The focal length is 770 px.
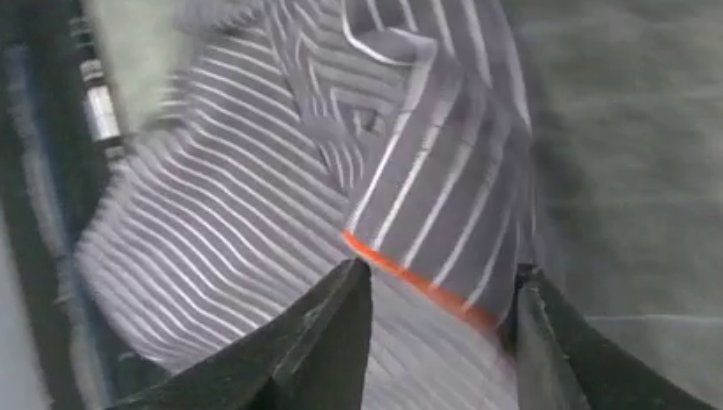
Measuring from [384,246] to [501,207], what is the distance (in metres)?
0.030

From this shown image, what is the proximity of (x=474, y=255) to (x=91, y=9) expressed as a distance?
349 millimetres

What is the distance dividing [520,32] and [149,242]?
0.205 m

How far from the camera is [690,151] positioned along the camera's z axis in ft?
0.780

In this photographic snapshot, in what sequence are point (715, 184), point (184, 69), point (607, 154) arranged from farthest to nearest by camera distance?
point (184, 69) > point (607, 154) > point (715, 184)

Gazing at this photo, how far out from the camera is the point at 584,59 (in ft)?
0.853

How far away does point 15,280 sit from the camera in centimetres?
48.9

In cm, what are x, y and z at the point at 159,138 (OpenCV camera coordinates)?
(-9.5, -3.2, 38.5)

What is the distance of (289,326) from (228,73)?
0.856 ft

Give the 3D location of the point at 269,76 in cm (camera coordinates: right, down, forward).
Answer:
(-3.9, -5.6, 34.0)

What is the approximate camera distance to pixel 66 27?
45.7 centimetres

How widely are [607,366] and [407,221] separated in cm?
8.0

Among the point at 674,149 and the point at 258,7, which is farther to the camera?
the point at 258,7

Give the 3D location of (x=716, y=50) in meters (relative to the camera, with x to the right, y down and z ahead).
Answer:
(0.114, -0.049, 0.231)

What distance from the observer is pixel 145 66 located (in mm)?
416

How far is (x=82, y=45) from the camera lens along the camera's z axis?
0.450 metres

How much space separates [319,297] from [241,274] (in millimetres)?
231

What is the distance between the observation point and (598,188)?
258 mm

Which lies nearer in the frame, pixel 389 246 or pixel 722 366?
pixel 389 246

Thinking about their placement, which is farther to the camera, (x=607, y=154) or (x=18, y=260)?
(x=18, y=260)

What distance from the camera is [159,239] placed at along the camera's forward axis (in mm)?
377

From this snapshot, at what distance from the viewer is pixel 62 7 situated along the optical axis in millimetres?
460

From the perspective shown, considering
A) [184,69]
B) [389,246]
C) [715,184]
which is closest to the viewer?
[389,246]
